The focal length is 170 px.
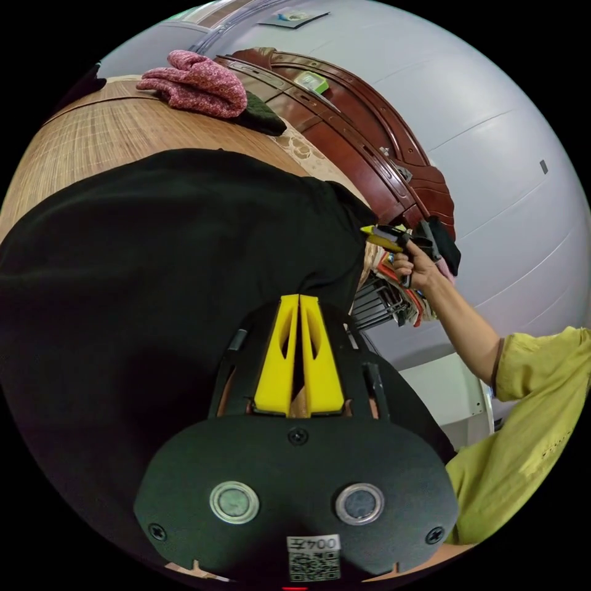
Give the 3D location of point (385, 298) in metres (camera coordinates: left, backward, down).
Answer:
(-0.603, -1.097, -0.021)

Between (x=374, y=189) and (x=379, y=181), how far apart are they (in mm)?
78

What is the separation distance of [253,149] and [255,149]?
14mm

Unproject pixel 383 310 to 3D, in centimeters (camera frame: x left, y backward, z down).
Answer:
(-64.0, -119.3, 6.8)

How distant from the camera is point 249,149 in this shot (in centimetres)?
48.6

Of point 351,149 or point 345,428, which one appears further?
point 351,149

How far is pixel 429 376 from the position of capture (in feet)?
3.325

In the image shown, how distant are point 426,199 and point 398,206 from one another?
0.356 meters

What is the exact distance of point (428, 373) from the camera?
1.033 metres

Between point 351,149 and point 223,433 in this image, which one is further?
point 351,149

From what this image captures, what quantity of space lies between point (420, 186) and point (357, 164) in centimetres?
57.9

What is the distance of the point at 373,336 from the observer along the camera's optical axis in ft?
6.964

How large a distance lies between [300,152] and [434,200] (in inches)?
44.42

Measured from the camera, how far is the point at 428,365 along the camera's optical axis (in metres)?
1.089

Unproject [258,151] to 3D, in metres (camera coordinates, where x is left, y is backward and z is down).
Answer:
(0.155, -0.536, -0.603)

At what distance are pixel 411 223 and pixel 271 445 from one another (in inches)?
57.57

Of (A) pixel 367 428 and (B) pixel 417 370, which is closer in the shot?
(A) pixel 367 428

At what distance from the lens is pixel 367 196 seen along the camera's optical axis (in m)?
1.050

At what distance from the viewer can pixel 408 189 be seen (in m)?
0.968

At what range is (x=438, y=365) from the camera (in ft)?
3.338

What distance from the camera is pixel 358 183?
102.7 cm
